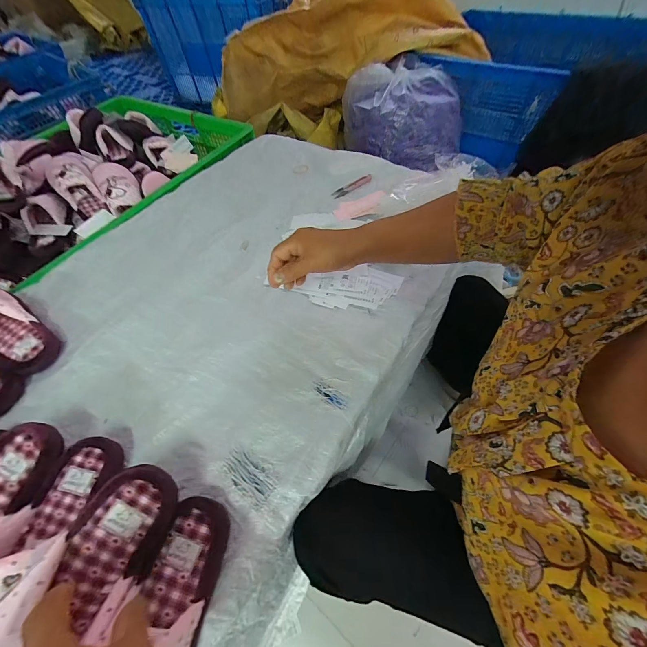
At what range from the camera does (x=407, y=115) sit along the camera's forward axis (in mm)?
1006

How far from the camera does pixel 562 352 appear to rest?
0.222m

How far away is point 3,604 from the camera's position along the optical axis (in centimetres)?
25.1

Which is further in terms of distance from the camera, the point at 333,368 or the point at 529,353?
the point at 333,368

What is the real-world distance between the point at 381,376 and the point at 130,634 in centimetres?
34.1

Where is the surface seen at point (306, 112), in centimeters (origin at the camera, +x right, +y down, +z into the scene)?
(-7.6, -95.2, 131.9)

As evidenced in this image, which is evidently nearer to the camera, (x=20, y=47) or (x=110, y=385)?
(x=110, y=385)

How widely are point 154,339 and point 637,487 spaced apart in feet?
1.814

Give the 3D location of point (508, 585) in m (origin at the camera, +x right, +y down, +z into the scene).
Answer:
(0.129, 0.183, 0.204)

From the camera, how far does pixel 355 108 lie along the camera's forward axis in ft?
3.394

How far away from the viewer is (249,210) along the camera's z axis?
63.7 cm

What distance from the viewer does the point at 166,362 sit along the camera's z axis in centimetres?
45.9

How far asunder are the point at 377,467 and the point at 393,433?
0.107m

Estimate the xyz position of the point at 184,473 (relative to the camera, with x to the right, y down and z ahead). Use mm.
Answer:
(-172, 186, 363)

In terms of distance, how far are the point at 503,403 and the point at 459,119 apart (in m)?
1.155

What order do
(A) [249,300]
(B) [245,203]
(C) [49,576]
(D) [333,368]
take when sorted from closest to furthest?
(C) [49,576]
(D) [333,368]
(A) [249,300]
(B) [245,203]

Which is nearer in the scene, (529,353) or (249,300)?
(529,353)

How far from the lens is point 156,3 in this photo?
131.8 centimetres

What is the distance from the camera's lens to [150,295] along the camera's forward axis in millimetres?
534

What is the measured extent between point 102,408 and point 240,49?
139.6 cm

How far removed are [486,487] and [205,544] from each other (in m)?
0.285

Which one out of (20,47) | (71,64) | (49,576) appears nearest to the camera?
(49,576)

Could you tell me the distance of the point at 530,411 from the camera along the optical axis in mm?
220
